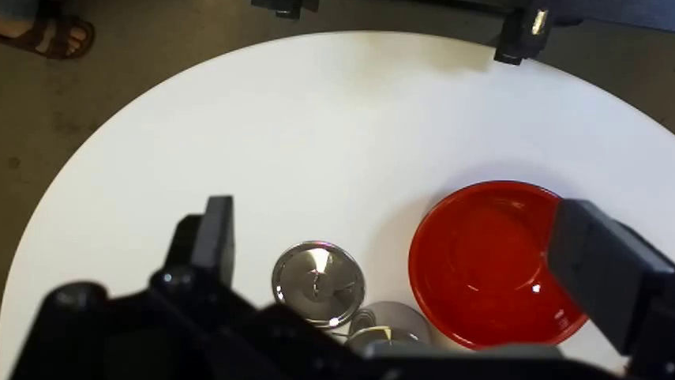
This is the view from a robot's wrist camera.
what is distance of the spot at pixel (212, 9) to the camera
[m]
1.338 m
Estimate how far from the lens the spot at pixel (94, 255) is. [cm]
66.4 cm
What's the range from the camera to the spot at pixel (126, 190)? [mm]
637 mm
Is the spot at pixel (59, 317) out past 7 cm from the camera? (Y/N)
Y
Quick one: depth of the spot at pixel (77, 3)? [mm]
1391 mm
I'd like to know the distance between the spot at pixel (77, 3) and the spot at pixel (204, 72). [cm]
101.4 cm
